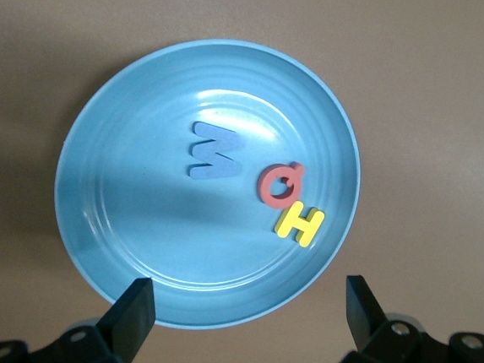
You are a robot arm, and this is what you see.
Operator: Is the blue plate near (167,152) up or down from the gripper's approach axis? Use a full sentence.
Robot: For pointing at the blue plate near (167,152), the required vertical shift in the end effector's frame is up.
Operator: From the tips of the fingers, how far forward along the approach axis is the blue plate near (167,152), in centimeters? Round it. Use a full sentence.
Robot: Along the gripper's pointing direction, the blue plate near (167,152) lies ahead of the fingertips by 6 cm.
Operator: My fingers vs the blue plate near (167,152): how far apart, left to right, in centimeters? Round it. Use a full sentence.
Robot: The lateral shift required before the jaws line up with the blue plate near (167,152) is 6 cm left.
